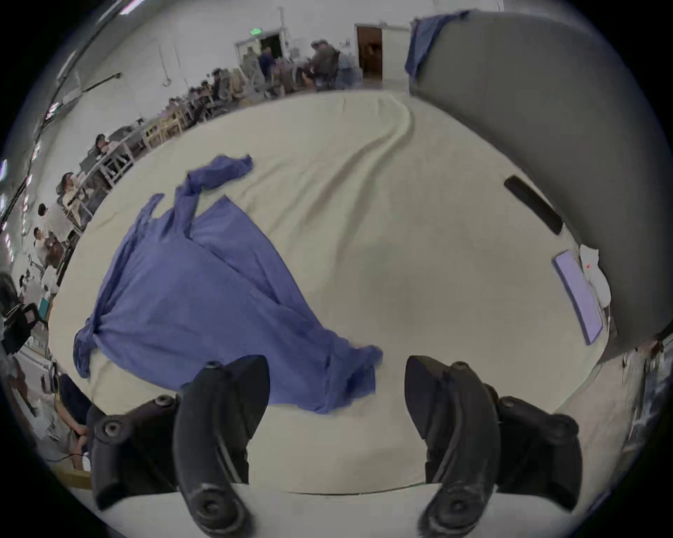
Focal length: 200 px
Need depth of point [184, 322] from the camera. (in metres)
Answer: About 0.193 m
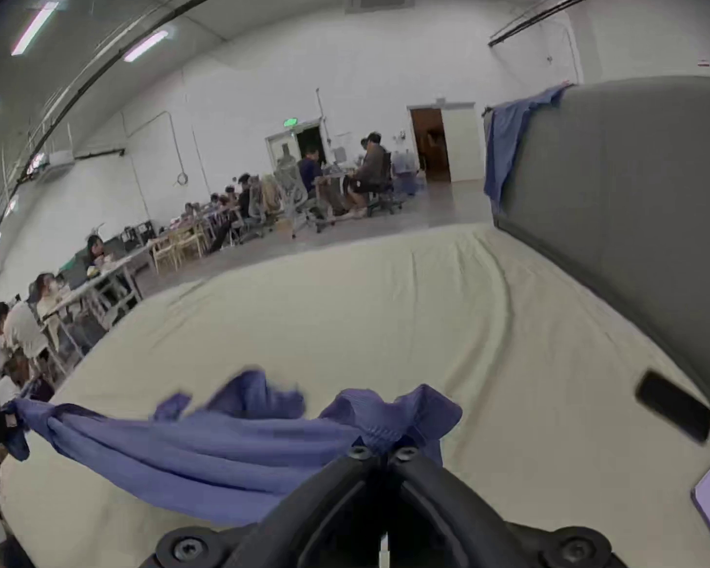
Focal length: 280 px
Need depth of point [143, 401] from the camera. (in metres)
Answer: About 0.530 m
